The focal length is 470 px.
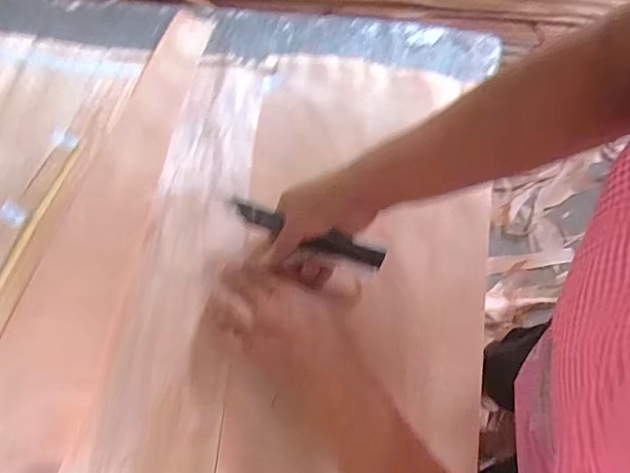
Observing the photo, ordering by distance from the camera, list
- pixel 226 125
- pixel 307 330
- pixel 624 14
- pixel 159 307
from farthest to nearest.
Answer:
pixel 226 125
pixel 159 307
pixel 307 330
pixel 624 14

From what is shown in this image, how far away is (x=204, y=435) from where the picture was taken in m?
0.397

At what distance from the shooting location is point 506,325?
1.245m

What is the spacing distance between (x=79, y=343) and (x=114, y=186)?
0.161 meters

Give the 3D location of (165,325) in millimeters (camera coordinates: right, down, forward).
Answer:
(-139, 83, 441)

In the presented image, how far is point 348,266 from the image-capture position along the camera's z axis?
1.487ft

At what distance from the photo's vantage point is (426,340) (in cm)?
44.9

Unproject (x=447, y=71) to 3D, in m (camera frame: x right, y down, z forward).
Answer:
(0.156, -0.194, 0.556)

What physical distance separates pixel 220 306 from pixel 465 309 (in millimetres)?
232

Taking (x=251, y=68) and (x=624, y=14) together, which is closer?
(x=624, y=14)

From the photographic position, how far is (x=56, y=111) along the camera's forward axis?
561mm

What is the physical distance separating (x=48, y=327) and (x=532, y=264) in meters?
1.229

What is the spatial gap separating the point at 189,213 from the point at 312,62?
23.0 cm

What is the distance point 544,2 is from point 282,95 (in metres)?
1.089

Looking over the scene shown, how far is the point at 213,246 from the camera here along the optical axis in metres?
0.465

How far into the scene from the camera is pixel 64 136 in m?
0.528

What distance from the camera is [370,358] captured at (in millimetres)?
446

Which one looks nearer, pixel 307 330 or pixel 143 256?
pixel 307 330

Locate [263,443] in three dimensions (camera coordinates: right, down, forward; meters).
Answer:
(-0.043, 0.170, 0.390)

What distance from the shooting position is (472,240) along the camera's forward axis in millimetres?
498

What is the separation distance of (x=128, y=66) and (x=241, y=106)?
0.153 metres

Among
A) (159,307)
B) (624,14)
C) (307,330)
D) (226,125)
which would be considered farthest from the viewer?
(226,125)

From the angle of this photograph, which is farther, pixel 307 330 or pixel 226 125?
pixel 226 125
